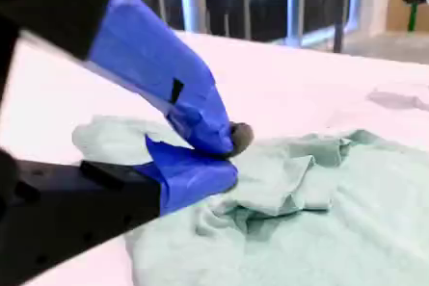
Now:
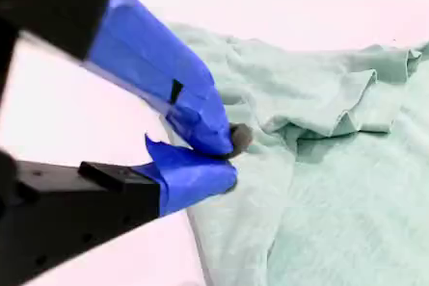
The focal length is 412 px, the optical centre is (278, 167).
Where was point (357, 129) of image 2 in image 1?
[300, 208]
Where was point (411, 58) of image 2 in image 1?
[342, 144]
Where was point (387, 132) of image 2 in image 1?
[326, 210]
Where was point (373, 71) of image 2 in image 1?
[311, 157]
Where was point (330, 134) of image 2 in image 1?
[276, 213]
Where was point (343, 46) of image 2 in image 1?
[285, 135]
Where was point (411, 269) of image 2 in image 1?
out of view
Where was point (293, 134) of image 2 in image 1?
[242, 215]
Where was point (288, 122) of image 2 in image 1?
[237, 205]
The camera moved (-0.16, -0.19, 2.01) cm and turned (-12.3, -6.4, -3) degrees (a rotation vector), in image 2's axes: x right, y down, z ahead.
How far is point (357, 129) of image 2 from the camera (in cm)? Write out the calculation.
Match in image 1: (300, 208)
Lens distortion: small
Without the rotation = (300, 208) rotated by (12.3, 6.4, 3) degrees = (347, 121)
Parallax in x = 347 - 357 = -10 px
Pixels from centre = 347 - 278 = 69 px
Depth = (focal length · move right - pixels from centre · move ahead) / parallax = (412 · (-0.16) - 69 · 2.01) / (-10) = (-65.92 - 138.69) / (-10) = -204.61 / (-10) = 20.5 cm
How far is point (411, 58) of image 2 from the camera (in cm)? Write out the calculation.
Match in image 1: (342, 144)
Lens distortion: too large to triangulate
Estimated depth ≈ 26.1 cm
